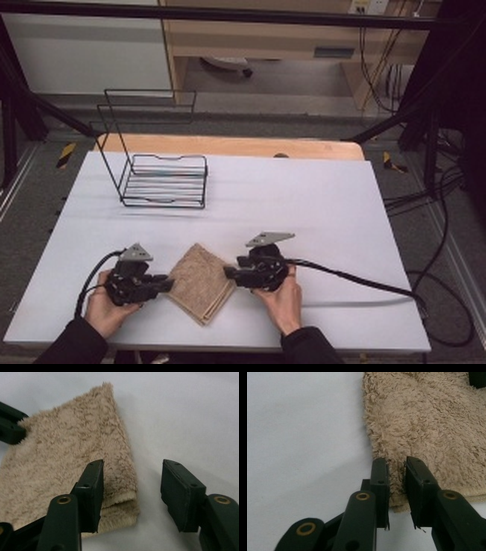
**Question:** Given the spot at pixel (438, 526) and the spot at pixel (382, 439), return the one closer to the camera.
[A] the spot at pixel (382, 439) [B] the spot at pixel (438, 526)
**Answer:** [B] the spot at pixel (438, 526)

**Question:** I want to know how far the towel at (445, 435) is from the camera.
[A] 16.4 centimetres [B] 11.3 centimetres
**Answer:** [B] 11.3 centimetres

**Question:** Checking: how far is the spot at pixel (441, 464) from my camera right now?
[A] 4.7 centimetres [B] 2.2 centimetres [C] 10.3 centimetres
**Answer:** [C] 10.3 centimetres

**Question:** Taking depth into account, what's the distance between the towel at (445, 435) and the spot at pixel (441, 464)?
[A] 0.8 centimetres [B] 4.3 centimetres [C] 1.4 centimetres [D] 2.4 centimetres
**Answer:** [D] 2.4 centimetres

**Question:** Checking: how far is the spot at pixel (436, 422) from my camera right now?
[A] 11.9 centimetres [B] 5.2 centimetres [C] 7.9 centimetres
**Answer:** [A] 11.9 centimetres

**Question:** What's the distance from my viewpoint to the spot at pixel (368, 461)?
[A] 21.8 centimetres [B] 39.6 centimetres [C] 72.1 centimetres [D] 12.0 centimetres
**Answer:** [D] 12.0 centimetres

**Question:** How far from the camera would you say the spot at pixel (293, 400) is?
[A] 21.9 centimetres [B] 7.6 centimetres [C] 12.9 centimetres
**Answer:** [C] 12.9 centimetres

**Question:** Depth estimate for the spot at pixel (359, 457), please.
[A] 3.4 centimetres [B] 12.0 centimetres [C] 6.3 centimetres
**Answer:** [B] 12.0 centimetres

